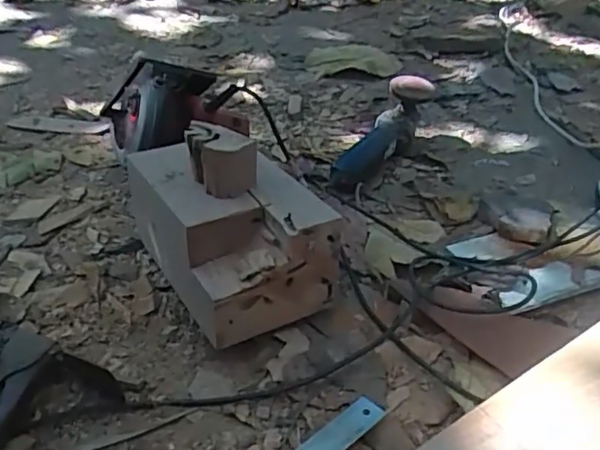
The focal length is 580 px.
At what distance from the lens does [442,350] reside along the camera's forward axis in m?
0.716

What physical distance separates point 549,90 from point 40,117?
3.593ft

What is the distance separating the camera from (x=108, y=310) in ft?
2.437

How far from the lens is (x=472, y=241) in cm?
88.7

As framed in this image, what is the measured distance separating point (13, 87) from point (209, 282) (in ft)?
2.685

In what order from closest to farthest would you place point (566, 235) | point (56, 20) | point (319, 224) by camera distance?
point (319, 224), point (566, 235), point (56, 20)

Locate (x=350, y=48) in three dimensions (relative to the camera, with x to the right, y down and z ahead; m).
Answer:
(0.129, -0.449, 1.473)

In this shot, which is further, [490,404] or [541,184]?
[541,184]

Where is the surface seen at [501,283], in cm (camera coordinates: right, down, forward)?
(27.4, 7.9, 78.8)

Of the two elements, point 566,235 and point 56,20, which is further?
point 56,20

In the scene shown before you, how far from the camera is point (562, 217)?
0.962 metres

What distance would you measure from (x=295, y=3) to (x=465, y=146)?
892 millimetres

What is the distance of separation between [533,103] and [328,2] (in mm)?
786

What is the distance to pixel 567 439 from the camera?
0.297 m

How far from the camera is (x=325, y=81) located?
4.328 feet

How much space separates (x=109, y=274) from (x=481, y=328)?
490 millimetres

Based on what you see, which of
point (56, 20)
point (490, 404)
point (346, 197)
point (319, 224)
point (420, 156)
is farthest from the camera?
point (56, 20)

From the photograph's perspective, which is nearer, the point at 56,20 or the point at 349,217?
the point at 349,217

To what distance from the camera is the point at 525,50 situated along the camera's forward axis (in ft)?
4.852

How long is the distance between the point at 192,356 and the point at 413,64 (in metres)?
0.954

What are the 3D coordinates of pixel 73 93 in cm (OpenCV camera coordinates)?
(-47.3, -27.5, 121.2)

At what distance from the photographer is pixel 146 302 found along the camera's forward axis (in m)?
0.748

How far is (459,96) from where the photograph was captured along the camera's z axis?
128.0 centimetres
